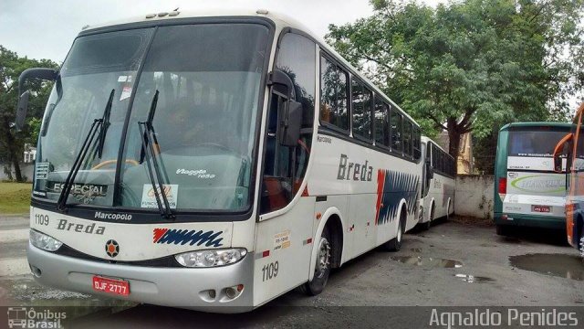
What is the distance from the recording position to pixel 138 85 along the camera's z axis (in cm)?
447

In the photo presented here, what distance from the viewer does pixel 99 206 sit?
4.26 metres

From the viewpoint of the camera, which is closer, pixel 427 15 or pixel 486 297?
pixel 486 297

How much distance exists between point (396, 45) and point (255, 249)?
52.5 feet

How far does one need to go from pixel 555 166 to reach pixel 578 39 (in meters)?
12.2

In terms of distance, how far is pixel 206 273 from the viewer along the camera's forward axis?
13.0 feet

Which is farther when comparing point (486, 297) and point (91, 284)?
point (486, 297)

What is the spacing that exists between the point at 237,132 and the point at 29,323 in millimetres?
2738

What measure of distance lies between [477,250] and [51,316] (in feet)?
30.0

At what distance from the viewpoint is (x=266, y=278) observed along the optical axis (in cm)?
448

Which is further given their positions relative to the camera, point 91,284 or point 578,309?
point 578,309

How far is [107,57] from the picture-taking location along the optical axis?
15.7ft

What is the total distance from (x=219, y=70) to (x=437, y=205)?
14891mm

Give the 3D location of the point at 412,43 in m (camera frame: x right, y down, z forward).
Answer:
(4.62, -4.62, 18.70)

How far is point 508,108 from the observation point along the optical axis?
685 inches

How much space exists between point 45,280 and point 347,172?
3884 millimetres

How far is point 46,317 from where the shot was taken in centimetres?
485

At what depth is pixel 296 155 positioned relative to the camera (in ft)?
16.5

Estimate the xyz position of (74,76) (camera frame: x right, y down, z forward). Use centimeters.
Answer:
(-217, -88, 488)

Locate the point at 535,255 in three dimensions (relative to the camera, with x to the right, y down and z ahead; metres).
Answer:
(5.36, 2.00, 10.78)

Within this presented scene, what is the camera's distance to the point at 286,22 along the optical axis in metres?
4.94

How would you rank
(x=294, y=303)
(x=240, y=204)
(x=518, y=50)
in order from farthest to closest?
1. (x=518, y=50)
2. (x=294, y=303)
3. (x=240, y=204)

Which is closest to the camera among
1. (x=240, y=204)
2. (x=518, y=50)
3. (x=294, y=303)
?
(x=240, y=204)
